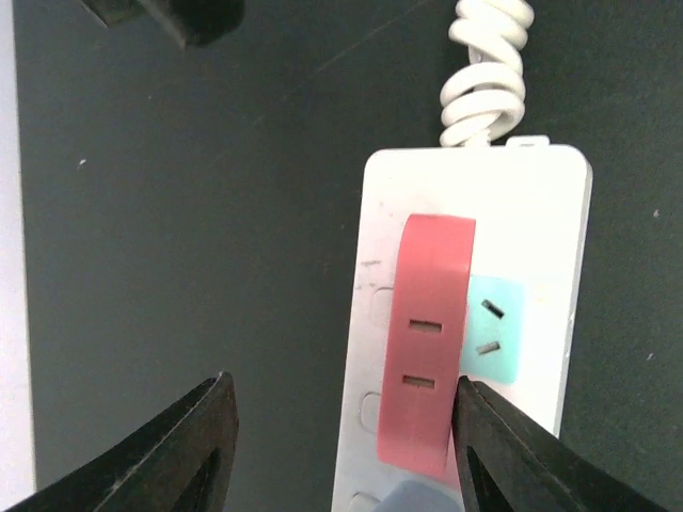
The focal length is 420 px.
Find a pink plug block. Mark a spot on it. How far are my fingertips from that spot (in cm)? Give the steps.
Where the fingertips would meet: pixel (345, 403), depth: about 9.6 cm
Pink plug block: pixel (434, 251), depth: about 10.0 cm
Forward = object depth - fingertip depth = 10.0 - 9.6 = 0.4 cm
Right of the fingertips: about 2.1 cm
Down from the fingertips: about -3.5 cm
Straight-line distance = sqrt(forward^2 + right^2 + down^2) = sqrt(0.4^2 + 2.1^2 + (-3.5)^2) = 4.1 cm
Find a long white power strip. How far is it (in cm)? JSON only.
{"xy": [525, 192], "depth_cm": 13.3}
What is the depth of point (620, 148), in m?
0.143
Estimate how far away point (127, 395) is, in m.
0.321
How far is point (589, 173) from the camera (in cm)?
13.2
